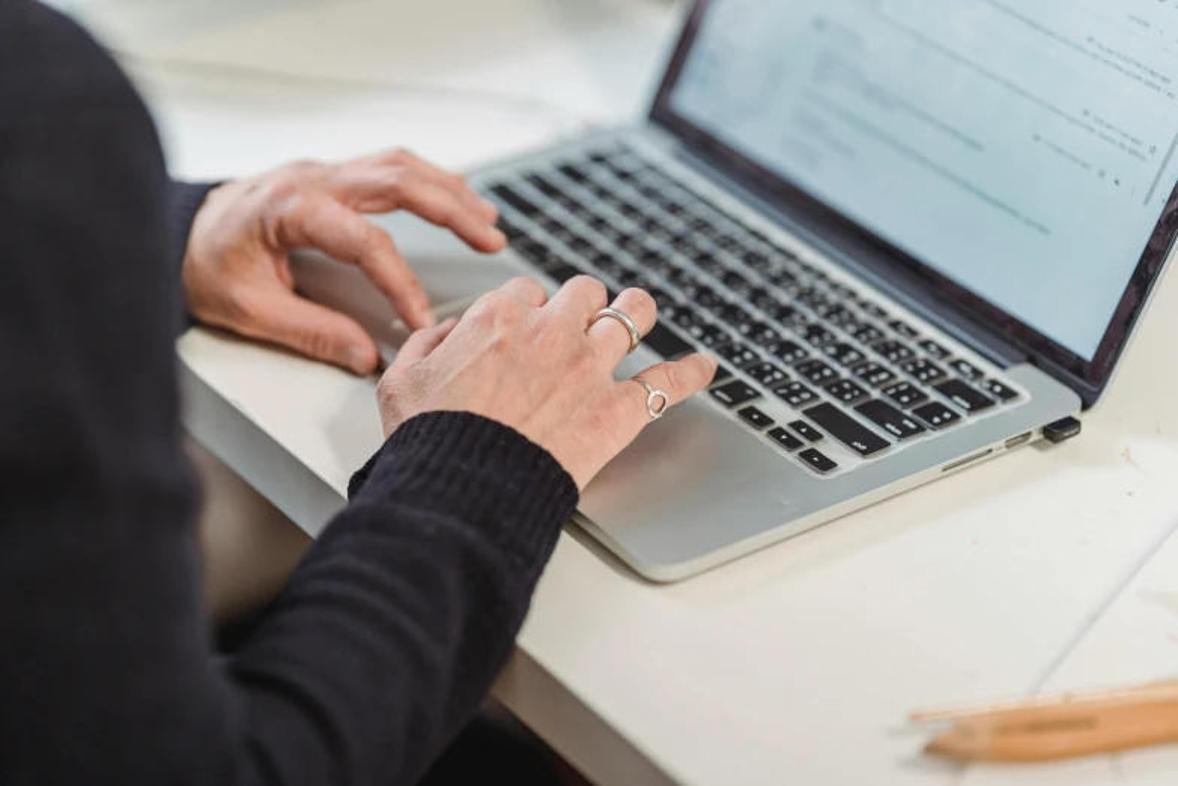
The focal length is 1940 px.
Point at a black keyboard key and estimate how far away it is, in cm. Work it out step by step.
Position in the image: (847, 429)
Opposite edges: (810, 408), (886, 449)
Span in pixels = √((886 - 810)² + (449 - 408)²) = 86 px
Physical span ≈ 3.6 cm
Distance from the camera = focal length × physical span / span in pixels = 1940 × 3.6 / 86 = 81.2 cm
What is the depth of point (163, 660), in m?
0.623
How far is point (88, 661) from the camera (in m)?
0.612
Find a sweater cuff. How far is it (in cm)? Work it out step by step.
Position in the image: (473, 479)
Opposite edges: (379, 452), (575, 506)
Span in pixels = √((575 - 379)² + (506 - 452)²) = 203 px
Physical span ≈ 7.6 cm
Distance from the camera = focal length × physical span / span in pixels = 1940 × 7.6 / 203 = 72.6 cm
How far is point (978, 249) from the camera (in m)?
0.882
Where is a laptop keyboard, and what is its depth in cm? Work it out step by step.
Position in the image: (745, 309)
Opposite edges: (501, 178), (953, 426)
Span in pixels = √((953 - 501)² + (426 - 178)²) = 516 px
Physical span ≈ 23.6 cm
Distance from the camera = focal length × physical span / span in pixels = 1940 × 23.6 / 516 = 88.7 cm
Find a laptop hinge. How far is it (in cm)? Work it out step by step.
Position in the image: (855, 258)
Opposite edges: (644, 128), (1026, 360)
Span in pixels = √((1026 - 644)² + (360 - 128)²) = 447 px
Physical span ≈ 21.2 cm
Distance from the camera = focal length × physical span / span in pixels = 1940 × 21.2 / 447 = 92.0 cm
